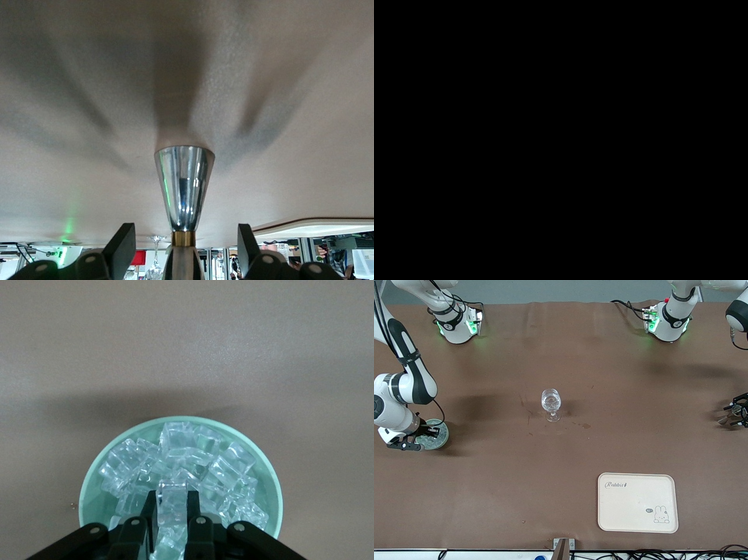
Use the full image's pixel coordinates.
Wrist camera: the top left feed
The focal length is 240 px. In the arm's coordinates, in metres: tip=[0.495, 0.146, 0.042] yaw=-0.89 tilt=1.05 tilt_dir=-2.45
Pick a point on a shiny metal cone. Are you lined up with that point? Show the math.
Shiny metal cone: at (184, 183)
Where the gripper would land if it went straight down: (185, 169)
Gap right in the picture ≈ 0.002 m
Gap up in the picture ≈ 0.037 m, ignoring height (the point only appears below the landing spot because of the viewpoint)
Picture right, in the arm's axes = (cos(yaw), sin(yaw)) = (cos(-0.89), sin(-0.89)) = (0.629, -0.777)
Picture up, in the arm's axes = (-sin(yaw), cos(yaw)) = (0.777, 0.629)
Move = gap right · picture right + gap up · picture up = 0.002 · (0.629, -0.777) + 0.037 · (0.777, 0.629) = (0.030, 0.022) m
Target = tip + move = (0.495, 0.146) + (0.030, 0.022) = (0.525, 0.168) m
Length of the move = √(0.030² + 0.022²) = 0.037 m
Lined up (within 0.02 m)? 0.037 ≥ 0.02, so no
